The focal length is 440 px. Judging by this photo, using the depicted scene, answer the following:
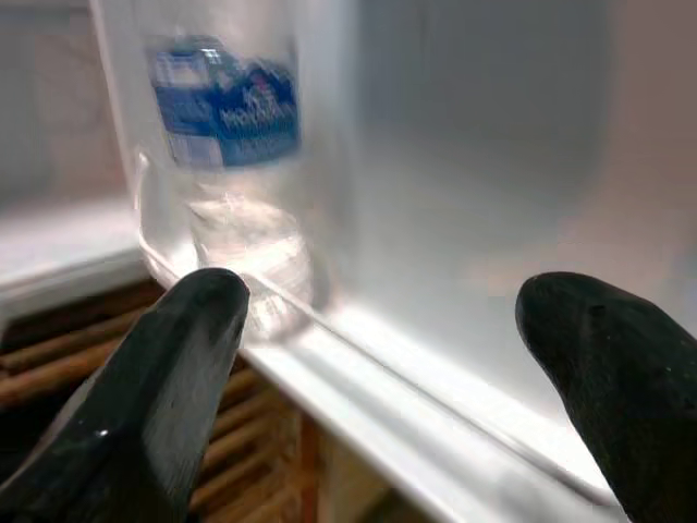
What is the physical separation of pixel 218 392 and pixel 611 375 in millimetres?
70

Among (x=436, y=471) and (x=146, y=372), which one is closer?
(x=146, y=372)

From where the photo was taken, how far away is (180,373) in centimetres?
6.6

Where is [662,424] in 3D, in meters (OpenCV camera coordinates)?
(0.044, 0.024, 0.062)

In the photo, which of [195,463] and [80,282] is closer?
[195,463]

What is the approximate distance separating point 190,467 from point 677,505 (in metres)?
0.073

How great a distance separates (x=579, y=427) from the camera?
8.4 cm

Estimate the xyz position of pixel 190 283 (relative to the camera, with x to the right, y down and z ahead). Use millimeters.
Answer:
(-30, 5, 84)

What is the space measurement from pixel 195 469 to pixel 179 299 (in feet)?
0.093

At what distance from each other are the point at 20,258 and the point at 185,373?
0.392 metres

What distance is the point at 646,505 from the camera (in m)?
0.068

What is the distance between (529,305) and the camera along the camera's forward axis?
0.303 ft

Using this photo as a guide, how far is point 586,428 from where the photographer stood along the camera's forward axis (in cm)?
8.2

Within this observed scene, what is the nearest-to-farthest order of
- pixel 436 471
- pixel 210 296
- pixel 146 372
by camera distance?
pixel 146 372 < pixel 210 296 < pixel 436 471

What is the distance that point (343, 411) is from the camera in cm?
20.0

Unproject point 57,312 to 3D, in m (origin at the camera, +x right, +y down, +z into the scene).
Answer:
(-0.232, 0.044, 0.350)

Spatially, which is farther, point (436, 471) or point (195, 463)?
point (436, 471)

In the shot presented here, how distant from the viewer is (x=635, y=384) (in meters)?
0.066

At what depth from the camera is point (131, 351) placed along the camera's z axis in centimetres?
6.4

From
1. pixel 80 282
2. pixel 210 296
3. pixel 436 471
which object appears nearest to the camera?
pixel 210 296

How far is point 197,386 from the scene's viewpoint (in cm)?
7.4

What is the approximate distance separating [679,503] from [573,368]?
0.024m
